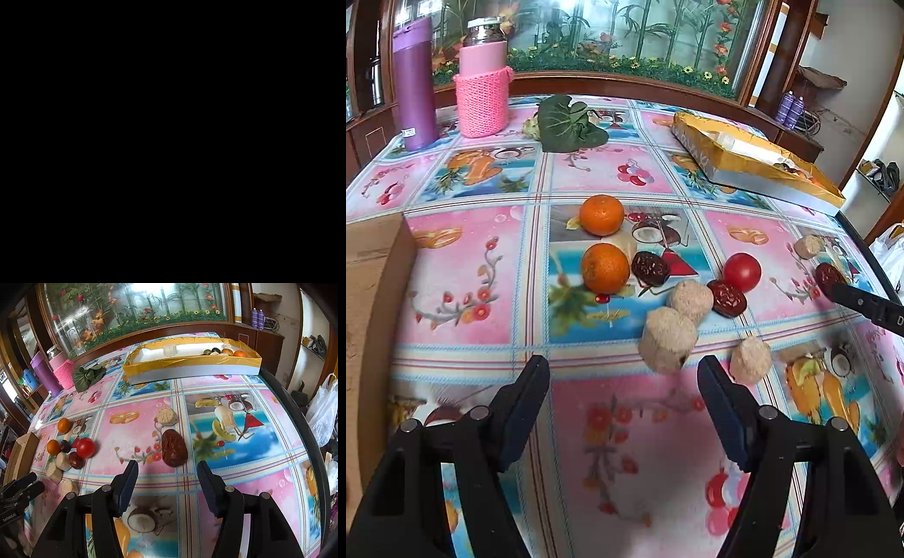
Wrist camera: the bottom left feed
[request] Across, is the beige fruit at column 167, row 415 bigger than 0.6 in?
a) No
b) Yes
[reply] b) Yes
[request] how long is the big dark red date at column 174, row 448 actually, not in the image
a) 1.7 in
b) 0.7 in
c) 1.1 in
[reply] a) 1.7 in
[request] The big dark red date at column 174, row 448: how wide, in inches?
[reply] 1.1 in
